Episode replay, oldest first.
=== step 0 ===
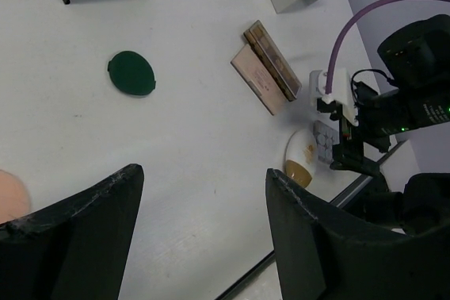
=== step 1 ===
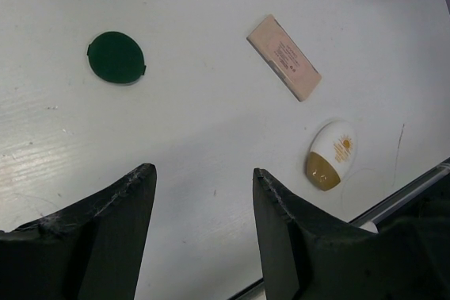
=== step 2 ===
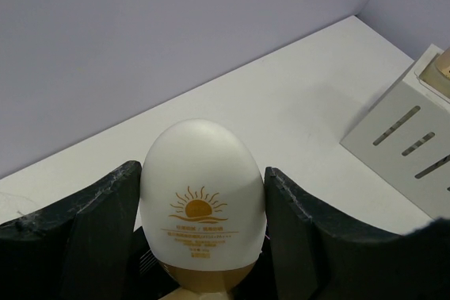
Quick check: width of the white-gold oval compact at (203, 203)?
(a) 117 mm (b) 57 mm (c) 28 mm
(b)
